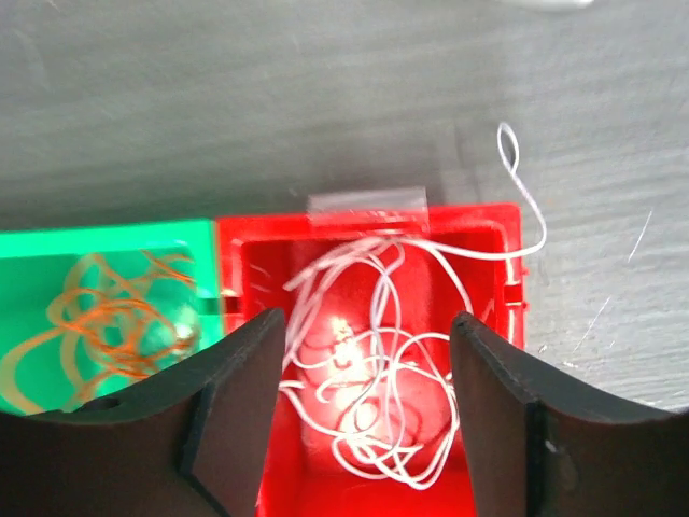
<question>What is the fingertip distance to the glossy red bin seen at (307, 471)? [centimetres]</question>
<answer>Close to 16.6 cm.</answer>
